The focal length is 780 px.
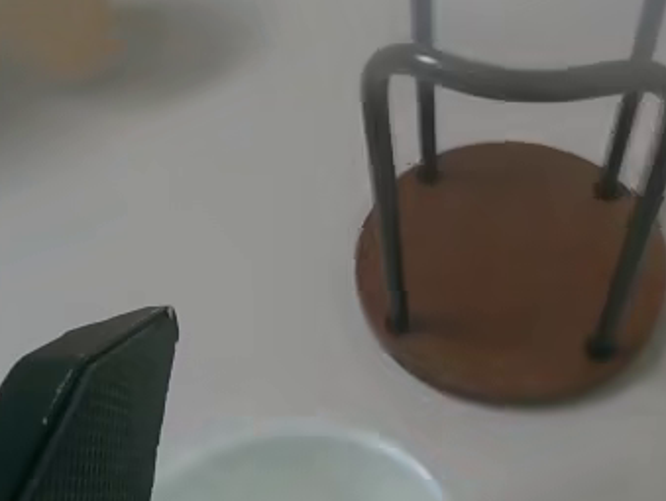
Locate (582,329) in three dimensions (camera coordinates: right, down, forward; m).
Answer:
(0.080, 0.025, 0.244)

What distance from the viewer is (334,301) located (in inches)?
10.51

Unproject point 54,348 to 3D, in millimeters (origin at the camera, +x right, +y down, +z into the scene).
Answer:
(-28, 10, 80)

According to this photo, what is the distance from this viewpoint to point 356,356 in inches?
10.00

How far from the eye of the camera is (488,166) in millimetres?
289

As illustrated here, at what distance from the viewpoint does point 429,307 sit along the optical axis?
0.837 feet

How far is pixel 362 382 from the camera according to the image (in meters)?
0.248

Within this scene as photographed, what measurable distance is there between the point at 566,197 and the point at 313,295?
0.320ft

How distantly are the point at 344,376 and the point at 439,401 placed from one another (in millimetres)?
31

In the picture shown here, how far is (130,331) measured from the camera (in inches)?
3.49

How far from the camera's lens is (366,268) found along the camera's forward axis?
269mm

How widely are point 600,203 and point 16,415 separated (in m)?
0.241

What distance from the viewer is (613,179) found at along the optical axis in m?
0.268

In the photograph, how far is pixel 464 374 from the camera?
0.239 m

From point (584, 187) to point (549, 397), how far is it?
85 millimetres

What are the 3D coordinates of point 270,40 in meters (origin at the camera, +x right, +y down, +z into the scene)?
(-0.028, -0.096, 0.355)
